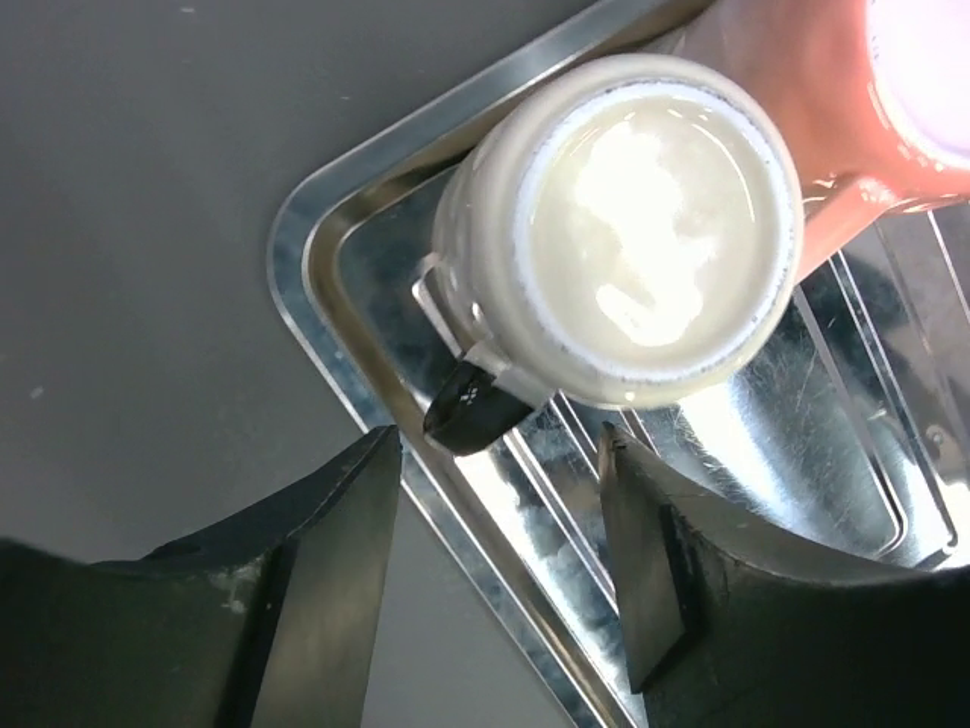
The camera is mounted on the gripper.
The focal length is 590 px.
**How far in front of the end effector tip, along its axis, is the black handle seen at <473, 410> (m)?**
0.011

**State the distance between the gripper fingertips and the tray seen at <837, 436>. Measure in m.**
0.183

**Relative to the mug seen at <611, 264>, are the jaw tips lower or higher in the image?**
lower

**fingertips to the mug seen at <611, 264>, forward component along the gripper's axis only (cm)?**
2.2

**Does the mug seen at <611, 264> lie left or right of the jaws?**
right

